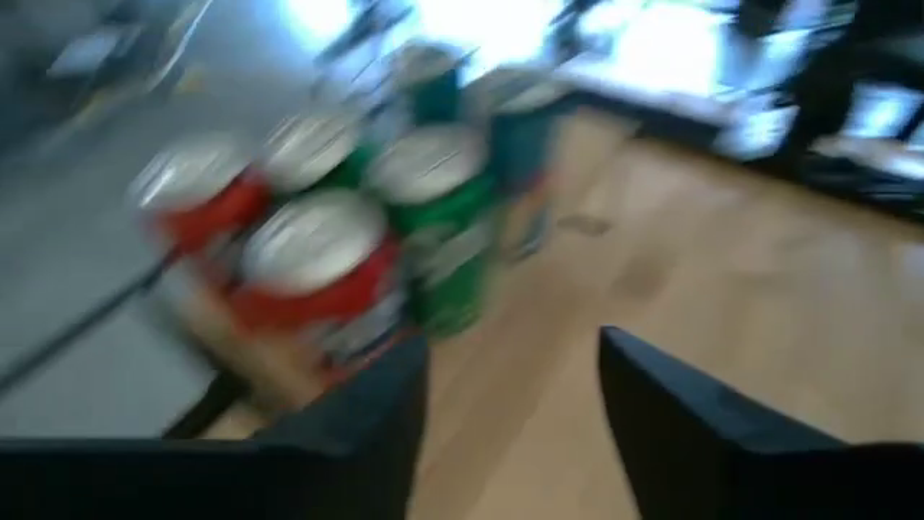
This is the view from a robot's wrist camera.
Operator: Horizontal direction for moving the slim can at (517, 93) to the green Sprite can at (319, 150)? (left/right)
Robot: left
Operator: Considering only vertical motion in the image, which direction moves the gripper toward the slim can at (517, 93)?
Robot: up
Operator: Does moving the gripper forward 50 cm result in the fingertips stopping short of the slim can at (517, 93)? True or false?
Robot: false
